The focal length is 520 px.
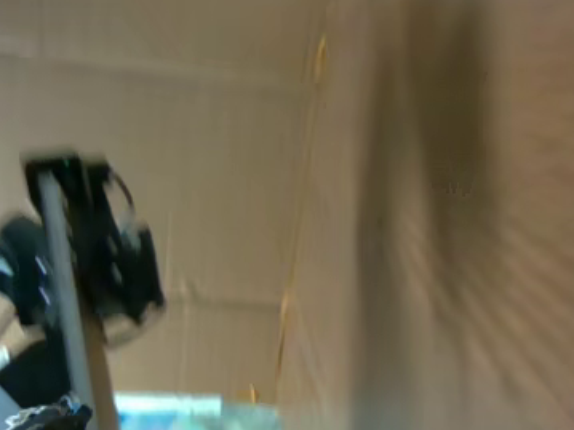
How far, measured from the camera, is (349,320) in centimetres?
50.9

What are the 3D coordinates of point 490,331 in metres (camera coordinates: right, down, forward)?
(0.101, 0.058, 0.248)

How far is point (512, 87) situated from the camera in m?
0.25

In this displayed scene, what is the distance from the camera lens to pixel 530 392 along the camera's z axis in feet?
0.69

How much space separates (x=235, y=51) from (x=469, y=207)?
0.64 metres

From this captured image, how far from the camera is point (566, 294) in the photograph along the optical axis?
0.20m

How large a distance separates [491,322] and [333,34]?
59.8cm

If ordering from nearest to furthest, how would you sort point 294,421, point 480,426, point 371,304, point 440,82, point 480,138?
point 480,426 → point 480,138 → point 440,82 → point 371,304 → point 294,421

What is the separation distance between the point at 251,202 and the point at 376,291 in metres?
0.49

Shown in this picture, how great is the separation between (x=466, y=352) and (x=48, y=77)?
785mm

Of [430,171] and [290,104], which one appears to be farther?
[290,104]

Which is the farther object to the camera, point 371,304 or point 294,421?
point 294,421

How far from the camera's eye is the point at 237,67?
0.85 metres

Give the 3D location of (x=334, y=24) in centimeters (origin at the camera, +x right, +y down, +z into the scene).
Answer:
(7.0, -27.1, 75.0)

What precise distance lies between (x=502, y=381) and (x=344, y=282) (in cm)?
31.6

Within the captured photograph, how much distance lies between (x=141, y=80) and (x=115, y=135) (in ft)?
0.32

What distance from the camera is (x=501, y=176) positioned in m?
0.26

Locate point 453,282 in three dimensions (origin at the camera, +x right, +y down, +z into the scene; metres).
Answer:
(0.097, 0.039, 0.294)

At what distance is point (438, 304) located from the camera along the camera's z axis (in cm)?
31.0

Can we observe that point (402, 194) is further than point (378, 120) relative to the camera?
No

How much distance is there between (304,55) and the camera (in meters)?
0.85

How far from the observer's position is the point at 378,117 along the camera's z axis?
19.15 inches

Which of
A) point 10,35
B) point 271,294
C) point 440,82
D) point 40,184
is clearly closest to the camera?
point 440,82
